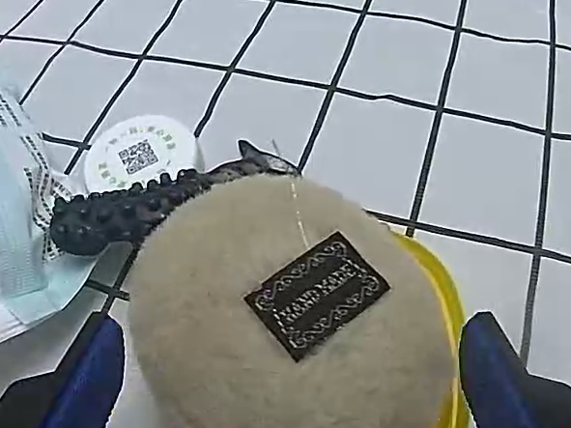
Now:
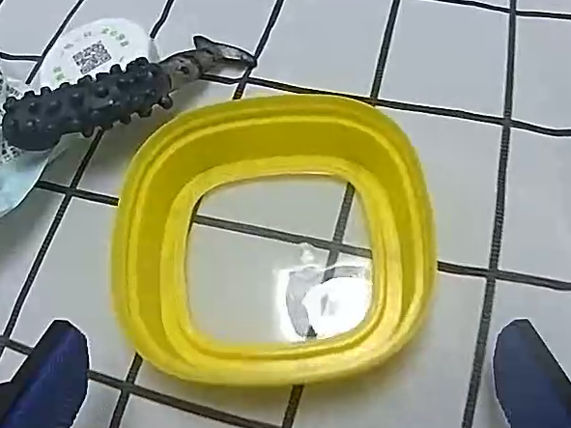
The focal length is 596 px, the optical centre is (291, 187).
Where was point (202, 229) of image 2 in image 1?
hidden
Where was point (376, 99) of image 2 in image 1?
[415, 222]
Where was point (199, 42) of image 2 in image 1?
[244, 150]
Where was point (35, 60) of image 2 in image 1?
[76, 146]
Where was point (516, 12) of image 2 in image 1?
[551, 134]
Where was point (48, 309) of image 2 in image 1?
hidden
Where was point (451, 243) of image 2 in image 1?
hidden
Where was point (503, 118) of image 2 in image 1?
[534, 246]
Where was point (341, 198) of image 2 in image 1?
hidden
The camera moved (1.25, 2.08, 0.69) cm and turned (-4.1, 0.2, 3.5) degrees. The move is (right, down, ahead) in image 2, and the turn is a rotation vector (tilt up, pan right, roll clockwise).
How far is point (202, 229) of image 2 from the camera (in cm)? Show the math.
Match in image 1: hidden, so can't triangulate
Depth ~ 15.3 cm
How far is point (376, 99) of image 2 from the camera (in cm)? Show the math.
Match in image 1: (415, 222)
Lens distortion: small
Corrected for the turn = (415, 222) rotated by (4.1, -0.2, -3.5) degrees = (413, 172)
Disparity in y = 172 - 99 = 73 px
Pixels from centre = 172 - 187 = -15 px
Depth = (focal length * move down - pixels from centre * move ahead) / disparity = (596 * 2.08 - (-15) * 0.69) / 73 = (1239.68 - (-10.35)) / 73 = 1250.03 / 73 = 17.1 cm
